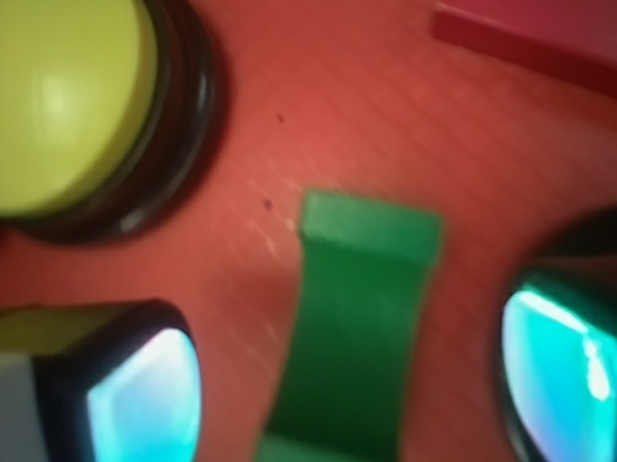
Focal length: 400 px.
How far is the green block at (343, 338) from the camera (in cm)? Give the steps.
True size ≈ 2.9 cm
Edge pixels: (294, 329), (412, 351)
Apparent size = sqrt((412 - 294)^2 + (351 - 329)^2) = 120 px
Depth = focal length * true size / apparent size = 400 * 2.9 / 120 = 9.7 cm
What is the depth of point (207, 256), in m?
0.12
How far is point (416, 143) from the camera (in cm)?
11.6
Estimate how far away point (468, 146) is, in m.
0.11
